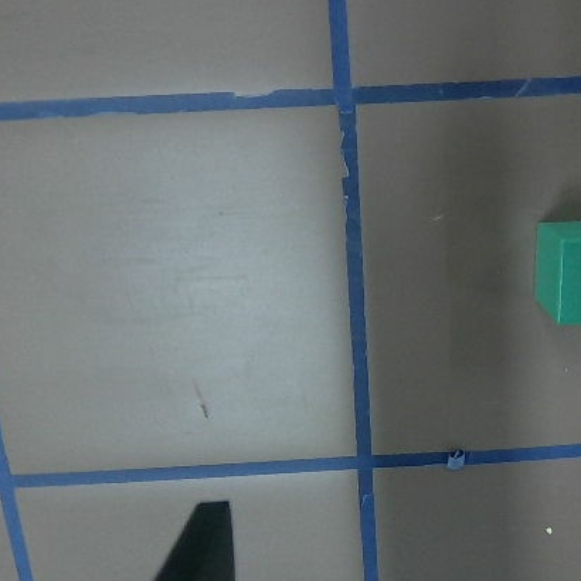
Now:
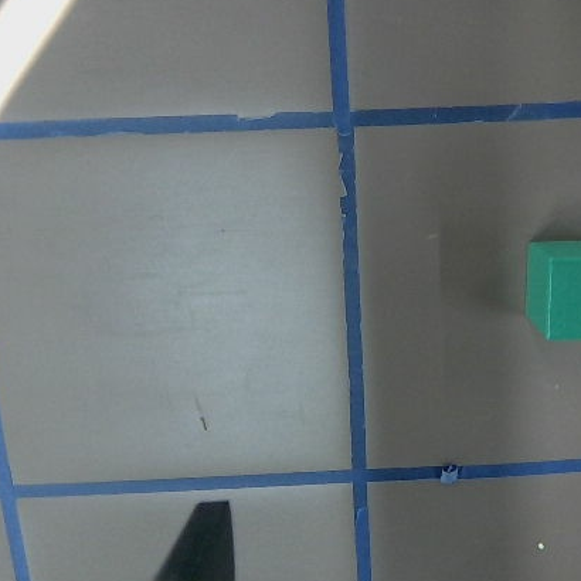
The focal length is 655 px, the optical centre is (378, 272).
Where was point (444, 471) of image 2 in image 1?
[450, 456]
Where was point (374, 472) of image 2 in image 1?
[379, 458]
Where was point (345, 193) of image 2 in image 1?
[347, 173]
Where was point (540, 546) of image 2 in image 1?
[549, 530]
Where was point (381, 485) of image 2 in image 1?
[387, 471]
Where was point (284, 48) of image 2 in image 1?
[281, 22]
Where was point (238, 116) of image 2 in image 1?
[235, 94]
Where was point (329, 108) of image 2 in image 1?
[329, 85]
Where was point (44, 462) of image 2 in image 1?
[42, 452]
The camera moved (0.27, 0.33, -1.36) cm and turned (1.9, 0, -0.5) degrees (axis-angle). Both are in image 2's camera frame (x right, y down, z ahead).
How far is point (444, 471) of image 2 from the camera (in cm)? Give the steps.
Same point in image 1: (450, 456)
Lens distortion: small
Without the rotation = (450, 456) rotated by (-1.9, 0, 0.5) degrees = (449, 480)
Disparity in y = 480 − 471 = 9 px, too small to triangulate
Estimated depth ≈ 45.7 cm
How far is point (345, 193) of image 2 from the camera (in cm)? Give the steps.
Same point in image 1: (347, 173)
Lens distortion: small
Without the rotation = (347, 173) rotated by (-1.9, 0, 0.5) degrees = (348, 195)
Disparity in x = 348 − 345 = 3 px, too small to triangulate
Estimated depth ≈ 41.0 cm
